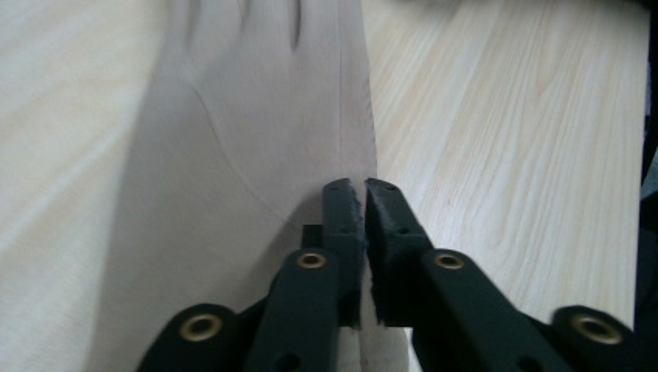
Of the pair point (x=123, y=98) and point (x=505, y=357), the one farther out is point (x=123, y=98).
The distance from the camera to point (x=256, y=51) is 16.2 centimeters.
From the camera's viewpoint, the closer of point (x=477, y=148) and point (x=455, y=264) is point (x=455, y=264).
From the camera's viewpoint, the closer of point (x=90, y=296) and point (x=79, y=76) is point (x=90, y=296).
Straight-line distance, point (x=90, y=296) to point (x=256, y=51): 12.2 centimeters.
